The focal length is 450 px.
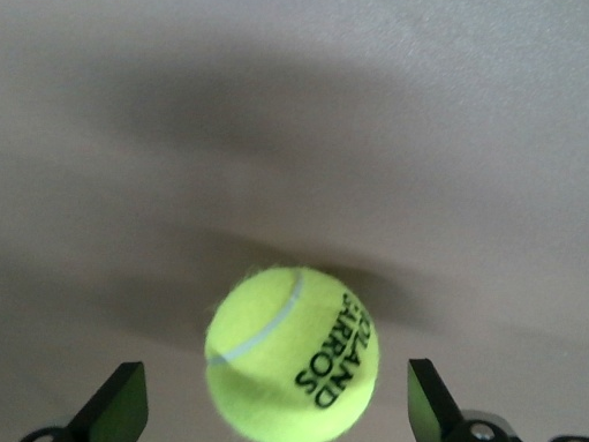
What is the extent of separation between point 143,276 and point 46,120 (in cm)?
7.7

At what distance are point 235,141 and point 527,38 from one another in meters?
0.115

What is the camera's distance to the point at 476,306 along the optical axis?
19.3cm

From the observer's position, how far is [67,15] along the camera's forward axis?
16.9cm

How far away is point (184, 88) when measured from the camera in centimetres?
17.4

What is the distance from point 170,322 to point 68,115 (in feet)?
0.333

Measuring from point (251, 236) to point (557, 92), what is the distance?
0.432 feet

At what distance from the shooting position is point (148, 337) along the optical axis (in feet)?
0.712

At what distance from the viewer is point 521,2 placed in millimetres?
151

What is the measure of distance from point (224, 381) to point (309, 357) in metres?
0.032

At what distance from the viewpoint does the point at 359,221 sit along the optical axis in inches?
7.30

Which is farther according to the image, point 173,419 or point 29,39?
point 173,419

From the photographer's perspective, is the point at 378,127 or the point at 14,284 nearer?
the point at 378,127

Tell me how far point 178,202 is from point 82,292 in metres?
0.068

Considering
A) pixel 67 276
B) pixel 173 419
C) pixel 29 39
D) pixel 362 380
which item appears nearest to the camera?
pixel 362 380

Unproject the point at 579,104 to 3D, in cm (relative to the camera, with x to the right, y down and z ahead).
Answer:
(10.6, -4.3, 16.0)

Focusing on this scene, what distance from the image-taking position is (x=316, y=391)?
147 millimetres

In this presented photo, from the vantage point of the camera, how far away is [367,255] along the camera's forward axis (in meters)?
0.191

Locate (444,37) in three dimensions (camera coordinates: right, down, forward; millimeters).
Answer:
(54, -67, 158)

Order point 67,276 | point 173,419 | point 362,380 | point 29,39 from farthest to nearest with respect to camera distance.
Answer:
1. point 173,419
2. point 67,276
3. point 29,39
4. point 362,380

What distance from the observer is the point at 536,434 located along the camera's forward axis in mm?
214

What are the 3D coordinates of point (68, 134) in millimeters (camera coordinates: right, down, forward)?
(-94, -36, 186)

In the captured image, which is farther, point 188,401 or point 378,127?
point 188,401
